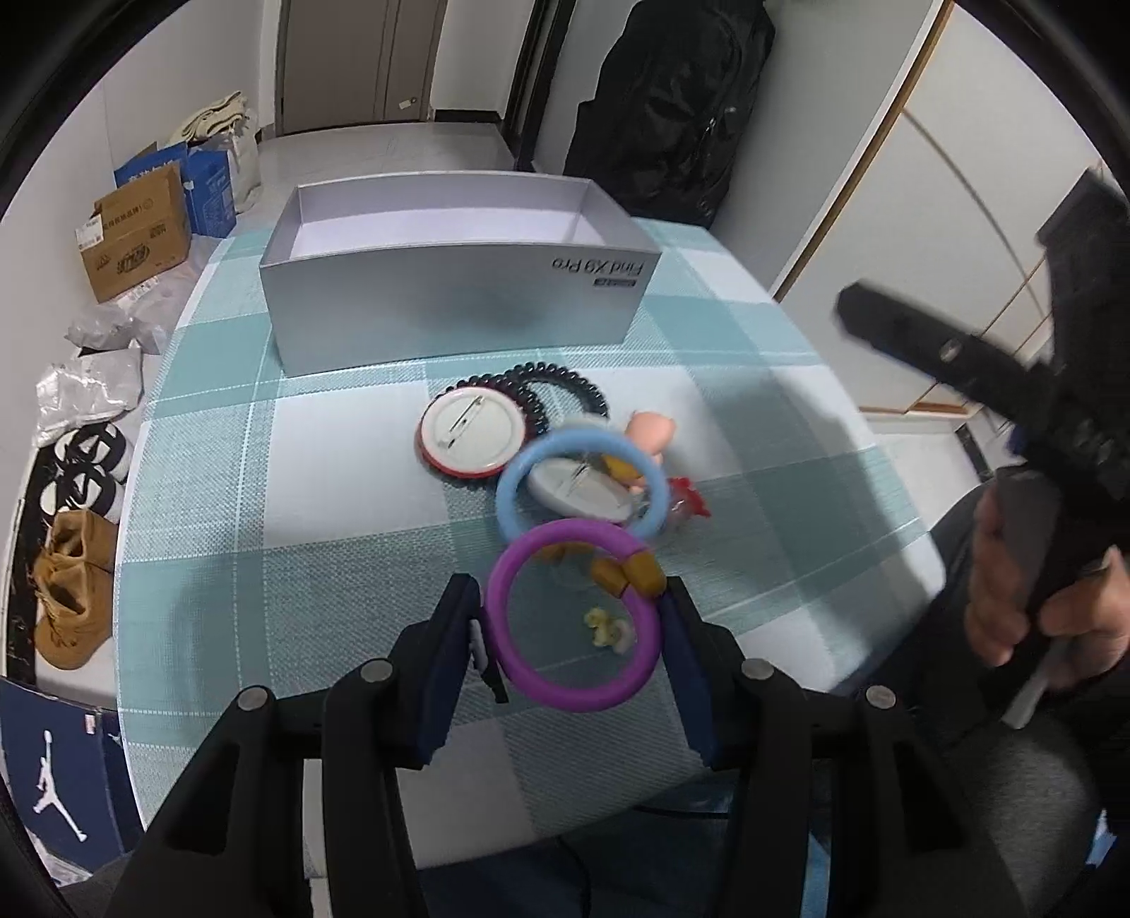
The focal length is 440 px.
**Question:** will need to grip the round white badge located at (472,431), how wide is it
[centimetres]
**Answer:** 4.1

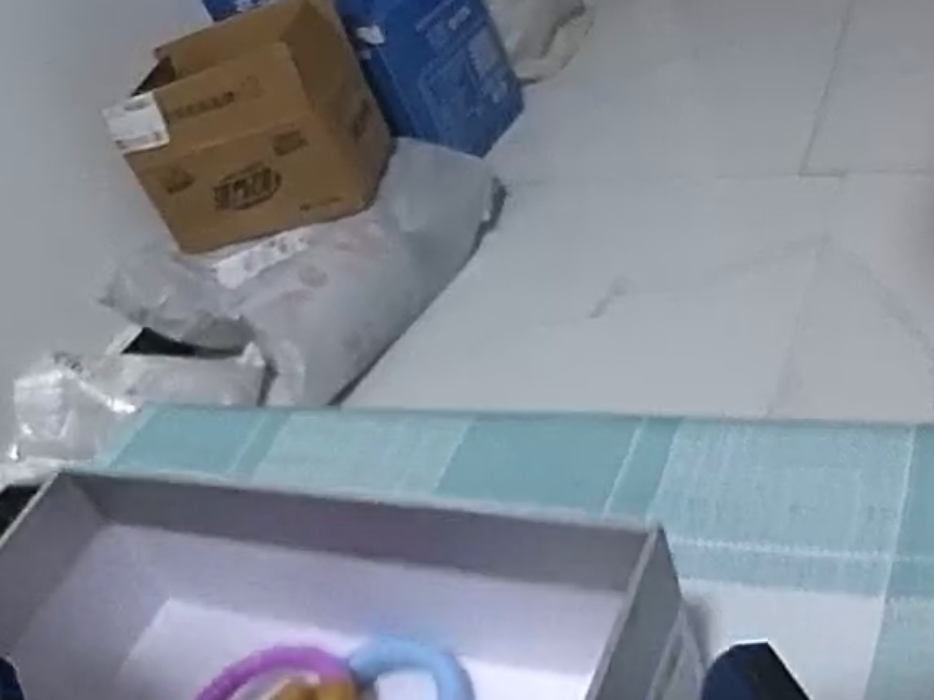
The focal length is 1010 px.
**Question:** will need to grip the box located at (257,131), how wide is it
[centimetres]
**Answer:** 29.2

